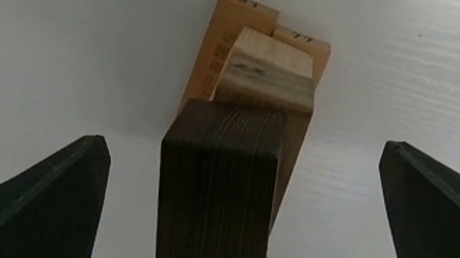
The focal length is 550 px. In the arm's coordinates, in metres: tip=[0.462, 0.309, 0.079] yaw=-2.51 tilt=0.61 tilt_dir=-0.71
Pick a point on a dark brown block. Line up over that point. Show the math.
Dark brown block: pixel (219, 166)
Spot straight below the gripper: (239, 151)
Offset right in the picture ≈ -0.004 m
Offset up in the picture ≈ 0.002 m
Picture right, in the arm's axes = (cos(yaw), sin(yaw)) = (cos(-2.51), sin(-2.51)) = (-0.807, -0.590)
Picture up, in the arm's axes = (-sin(yaw), cos(yaw)) = (0.590, -0.807)
Move = offset right * picture right + offset up * picture up = -0.004 * (-0.807, -0.590) + 0.002 * (0.590, -0.807) = (0.004, 0.001) m
Goal = tip + move = (0.462, 0.309) + (0.004, 0.001) = (0.466, 0.310) m
Length of the move = sqrt(0.004^2 + 0.001^2) = 0.004 m
Already lined up (within 0.02 m)? 0.004 < 0.02, so yes
